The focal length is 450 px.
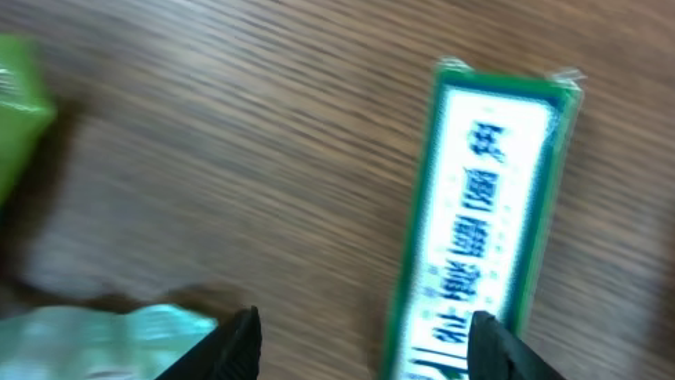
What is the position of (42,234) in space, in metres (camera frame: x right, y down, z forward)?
(-0.094, 0.014, 0.148)

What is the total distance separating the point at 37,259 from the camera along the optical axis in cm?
14.9

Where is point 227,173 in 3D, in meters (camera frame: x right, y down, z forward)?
(-0.033, -0.005, 0.138)

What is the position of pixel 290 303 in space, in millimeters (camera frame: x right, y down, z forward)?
(-14, 34, 139)

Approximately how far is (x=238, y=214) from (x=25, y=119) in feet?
0.218

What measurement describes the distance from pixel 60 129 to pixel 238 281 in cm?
7.4

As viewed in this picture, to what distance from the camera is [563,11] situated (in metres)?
0.119

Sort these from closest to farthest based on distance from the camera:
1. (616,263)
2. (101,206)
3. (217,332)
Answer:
1. (217,332)
2. (616,263)
3. (101,206)

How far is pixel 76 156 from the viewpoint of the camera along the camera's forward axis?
14.4cm

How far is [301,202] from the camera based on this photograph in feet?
0.444

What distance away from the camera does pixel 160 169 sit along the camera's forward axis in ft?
0.461

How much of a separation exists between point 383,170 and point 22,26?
0.397 feet

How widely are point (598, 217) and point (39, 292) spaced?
0.174 meters

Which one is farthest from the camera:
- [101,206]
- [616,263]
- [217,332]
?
[101,206]

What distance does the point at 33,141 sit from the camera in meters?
0.142

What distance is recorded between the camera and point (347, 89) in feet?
0.426

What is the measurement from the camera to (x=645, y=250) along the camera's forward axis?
0.122 metres

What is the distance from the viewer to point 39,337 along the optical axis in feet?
0.428

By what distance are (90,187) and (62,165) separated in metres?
0.011

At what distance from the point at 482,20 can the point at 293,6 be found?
0.180 ft

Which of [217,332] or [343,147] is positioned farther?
[343,147]

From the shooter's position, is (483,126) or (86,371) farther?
(86,371)

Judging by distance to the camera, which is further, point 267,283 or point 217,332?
point 267,283
